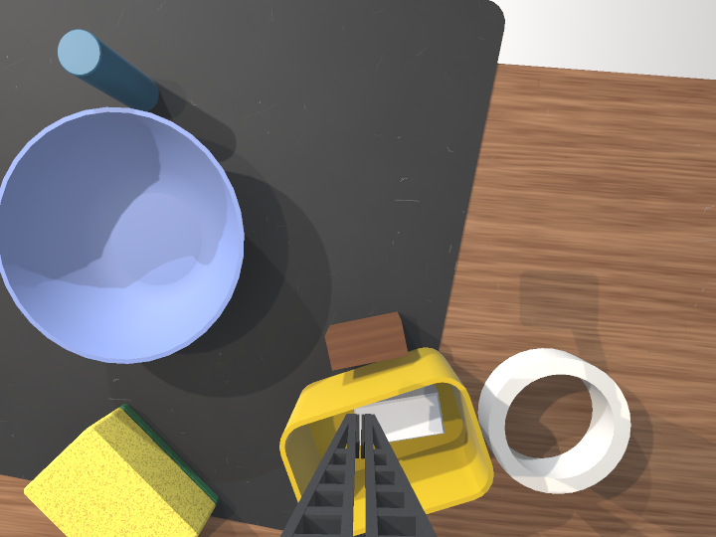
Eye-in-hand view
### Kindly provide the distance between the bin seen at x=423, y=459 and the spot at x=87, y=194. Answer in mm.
about 314 mm

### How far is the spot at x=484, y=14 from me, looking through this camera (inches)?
about 10.0 in

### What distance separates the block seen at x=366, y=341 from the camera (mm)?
about 240 mm

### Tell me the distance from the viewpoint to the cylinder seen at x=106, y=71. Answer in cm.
about 21.4 cm

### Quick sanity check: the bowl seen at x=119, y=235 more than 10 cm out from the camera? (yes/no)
yes

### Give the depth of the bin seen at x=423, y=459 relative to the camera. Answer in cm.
about 26.3 cm

